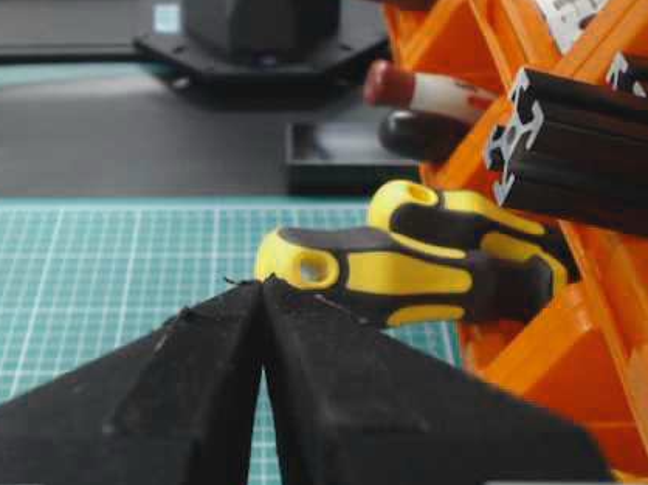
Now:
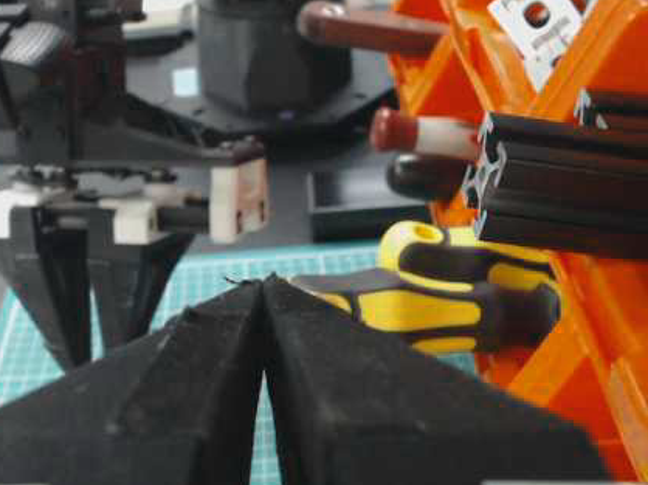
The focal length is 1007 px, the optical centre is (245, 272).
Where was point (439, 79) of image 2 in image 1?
[439, 36]
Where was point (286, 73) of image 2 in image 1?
[272, 18]
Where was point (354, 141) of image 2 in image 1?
[338, 94]
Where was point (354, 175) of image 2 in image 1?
[336, 129]
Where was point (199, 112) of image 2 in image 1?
[179, 50]
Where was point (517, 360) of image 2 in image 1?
[504, 334]
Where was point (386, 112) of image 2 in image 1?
[383, 64]
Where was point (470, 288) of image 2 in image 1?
[462, 255]
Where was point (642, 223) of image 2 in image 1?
out of view
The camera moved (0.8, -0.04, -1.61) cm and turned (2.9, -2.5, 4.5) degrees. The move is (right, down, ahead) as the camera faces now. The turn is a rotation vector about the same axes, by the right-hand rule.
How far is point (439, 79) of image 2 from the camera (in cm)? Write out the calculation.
Match in image 1: (439, 36)
Lens distortion: small
With the camera's turn undone = (439, 36) rotated by (-2.9, 2.5, -4.5) degrees = (465, 71)
Parallax in x = 465 - 439 = 26 px
Pixels from centre = 465 - 245 = 220 px
Depth = (focal length * move right - pixels from centre * move ahead) / parallax = (1007 * 0.8 - 220 * (-1.61)) / 26 = (805.6 - (-354.2)) / 26 = 1159.8 / 26 = 44.6 cm
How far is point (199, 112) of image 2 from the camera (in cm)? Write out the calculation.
Match in image 1: (179, 50)
Lens distortion: small
With the camera's turn undone = (179, 50) rotated by (-2.9, 2.5, -4.5) degrees = (208, 107)
Parallax in x = 208 - 199 = 9 px, too small to triangulate
Depth by eye: about 76.2 cm
